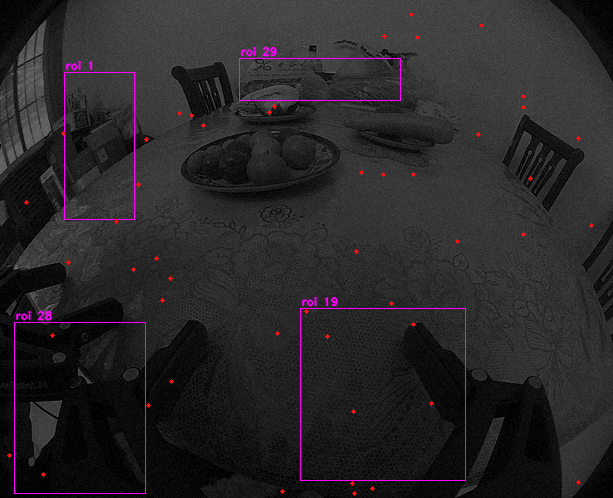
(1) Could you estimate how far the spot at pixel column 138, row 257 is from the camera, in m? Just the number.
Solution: 0.149
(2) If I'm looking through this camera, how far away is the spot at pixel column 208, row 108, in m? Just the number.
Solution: 0.756
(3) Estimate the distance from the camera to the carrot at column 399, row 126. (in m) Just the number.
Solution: 0.300
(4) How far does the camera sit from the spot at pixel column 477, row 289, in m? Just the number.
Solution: 0.135
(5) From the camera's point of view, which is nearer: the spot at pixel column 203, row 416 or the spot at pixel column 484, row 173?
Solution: spot at pixel column 203, row 416
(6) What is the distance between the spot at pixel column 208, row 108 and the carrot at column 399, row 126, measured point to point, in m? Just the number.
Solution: 0.815
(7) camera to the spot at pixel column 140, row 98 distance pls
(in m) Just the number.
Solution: 1.066
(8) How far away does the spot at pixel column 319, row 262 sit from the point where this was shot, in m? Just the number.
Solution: 0.150
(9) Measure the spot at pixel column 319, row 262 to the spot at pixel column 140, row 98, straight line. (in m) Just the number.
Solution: 1.885
